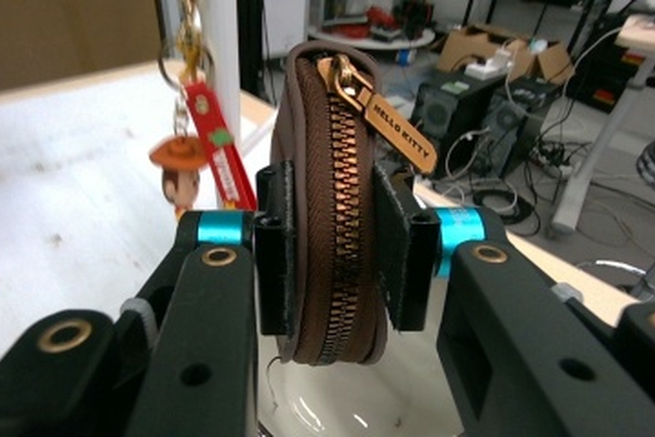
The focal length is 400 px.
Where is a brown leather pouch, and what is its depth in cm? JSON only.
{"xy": [322, 135], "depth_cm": 10.8}
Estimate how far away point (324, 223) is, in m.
0.10
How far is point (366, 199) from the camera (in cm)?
10.6
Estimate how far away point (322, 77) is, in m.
0.11
